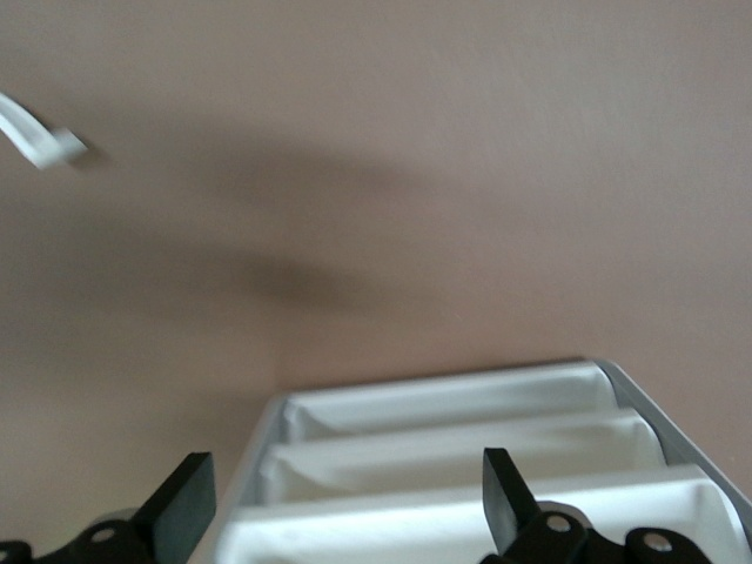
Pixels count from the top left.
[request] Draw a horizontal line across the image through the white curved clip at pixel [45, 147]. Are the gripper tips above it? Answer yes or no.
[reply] No.
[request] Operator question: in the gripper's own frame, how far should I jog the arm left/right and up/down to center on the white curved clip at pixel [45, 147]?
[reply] 22 centimetres to the left, 14 centimetres up.
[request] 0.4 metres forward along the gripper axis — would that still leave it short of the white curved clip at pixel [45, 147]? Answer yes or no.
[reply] No.
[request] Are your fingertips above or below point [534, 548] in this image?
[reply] Above.
